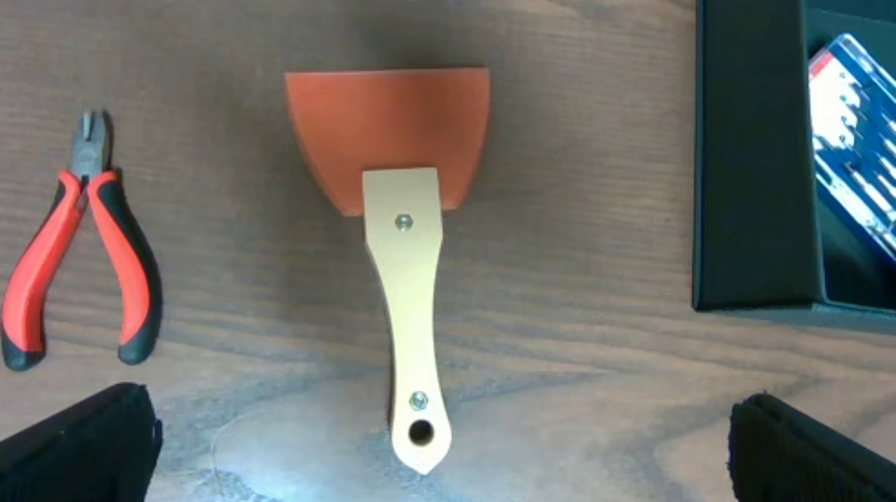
To extend this photo's scene beyond the gripper, continuing away from the pliers seen at [88, 175], should I add canvas on the left or right edge? Right.
Setting something down next to the pliers seen at [88, 175] but not between the orange-bladed scraper seen at [392, 124] and the pliers seen at [88, 175], which side of the pliers seen at [88, 175] should it go, right or left? Left.
